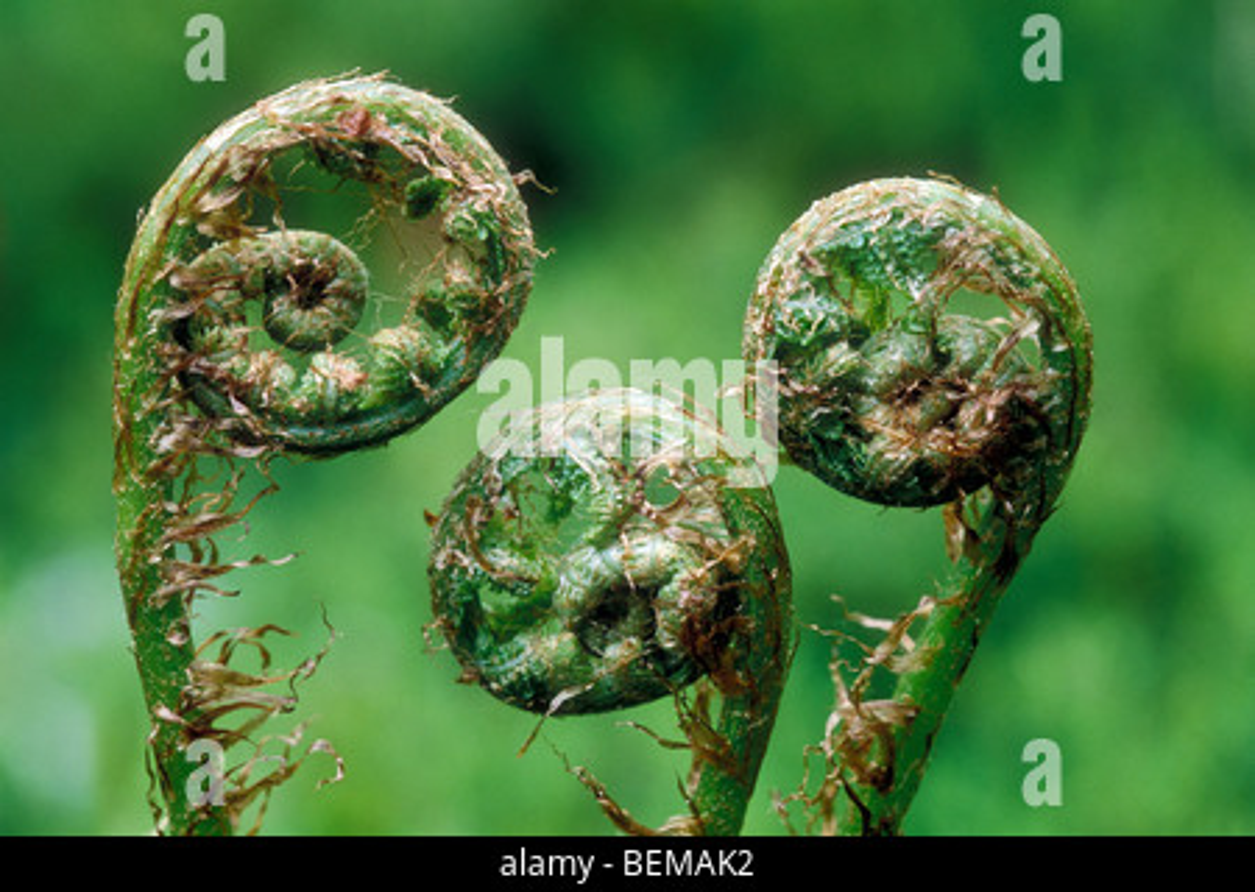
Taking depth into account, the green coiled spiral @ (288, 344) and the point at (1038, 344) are 7 cm apart.
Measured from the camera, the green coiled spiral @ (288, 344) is 22 cm away.
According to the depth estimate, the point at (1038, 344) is 22 cm from the camera.
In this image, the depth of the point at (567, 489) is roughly 22 cm.
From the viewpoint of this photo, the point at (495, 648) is 22 cm away.
